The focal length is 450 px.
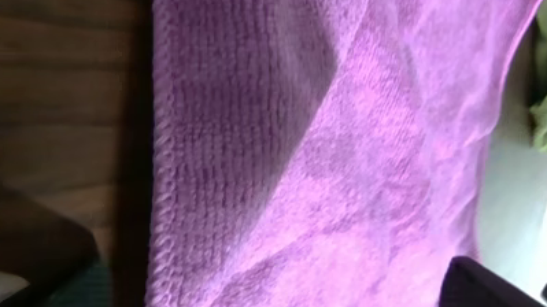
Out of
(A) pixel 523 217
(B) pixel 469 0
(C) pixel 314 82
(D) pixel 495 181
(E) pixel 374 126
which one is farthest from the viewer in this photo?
(A) pixel 523 217

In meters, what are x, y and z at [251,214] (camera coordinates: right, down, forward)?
(-0.005, 0.014, 0.102)

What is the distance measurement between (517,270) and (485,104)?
19.51 inches

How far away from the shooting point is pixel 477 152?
31.1 cm

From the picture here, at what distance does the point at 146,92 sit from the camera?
0.319 feet

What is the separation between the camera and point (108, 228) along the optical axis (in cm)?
9.9

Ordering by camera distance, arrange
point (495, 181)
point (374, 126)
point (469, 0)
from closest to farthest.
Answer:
point (374, 126)
point (469, 0)
point (495, 181)

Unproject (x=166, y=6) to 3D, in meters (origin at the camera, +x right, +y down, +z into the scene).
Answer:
(-0.022, -0.030, 0.089)

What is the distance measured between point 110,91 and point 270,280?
0.09 metres

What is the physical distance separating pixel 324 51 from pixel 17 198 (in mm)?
81

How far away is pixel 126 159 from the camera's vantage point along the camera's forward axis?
9.8 cm

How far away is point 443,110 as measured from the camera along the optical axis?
0.785ft

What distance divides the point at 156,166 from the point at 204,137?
0.038ft

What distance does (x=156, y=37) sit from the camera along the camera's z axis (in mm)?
90

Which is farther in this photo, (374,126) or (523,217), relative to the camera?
(523,217)

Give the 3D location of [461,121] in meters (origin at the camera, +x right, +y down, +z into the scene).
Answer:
(0.113, -0.020, 0.268)

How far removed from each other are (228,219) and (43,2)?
0.06 metres

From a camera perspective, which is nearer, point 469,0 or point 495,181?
point 469,0

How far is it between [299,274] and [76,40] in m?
0.12

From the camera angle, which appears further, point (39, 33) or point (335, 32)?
point (335, 32)

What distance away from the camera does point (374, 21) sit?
15.7 cm

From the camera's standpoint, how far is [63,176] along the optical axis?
8.8 cm

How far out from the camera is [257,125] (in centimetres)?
9.9
